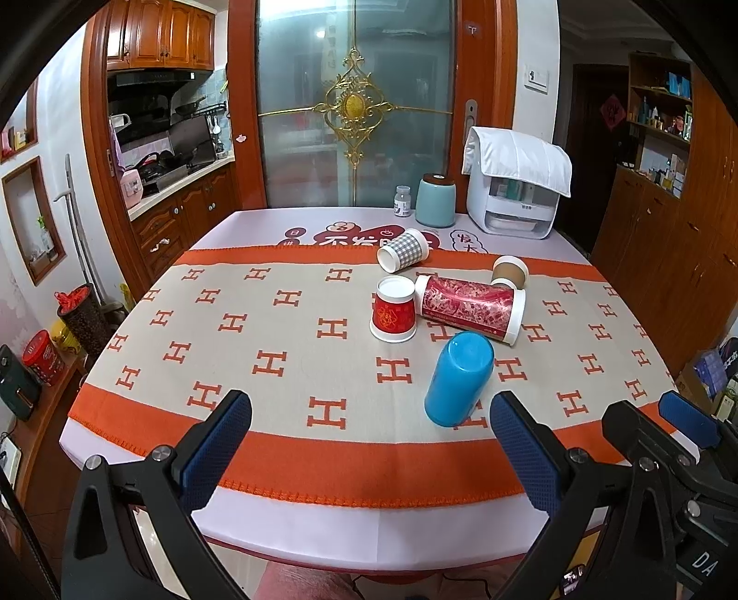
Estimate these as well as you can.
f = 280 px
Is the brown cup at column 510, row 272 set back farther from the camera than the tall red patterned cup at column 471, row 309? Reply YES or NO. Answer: YES
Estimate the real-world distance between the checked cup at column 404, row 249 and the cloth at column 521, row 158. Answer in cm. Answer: The checked cup at column 404, row 249 and the cloth at column 521, row 158 are 42.4 cm apart.
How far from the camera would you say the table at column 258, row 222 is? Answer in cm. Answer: The table at column 258, row 222 has a depth from the camera of 79.0 cm.
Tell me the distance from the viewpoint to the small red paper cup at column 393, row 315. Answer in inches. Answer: The estimated depth of the small red paper cup at column 393, row 315 from the camera is 15.5 in.
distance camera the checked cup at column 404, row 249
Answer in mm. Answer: The depth of the checked cup at column 404, row 249 is 535 mm.
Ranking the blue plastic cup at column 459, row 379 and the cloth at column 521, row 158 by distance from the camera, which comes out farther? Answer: Out of the blue plastic cup at column 459, row 379 and the cloth at column 521, row 158, the one further from the camera is the cloth.
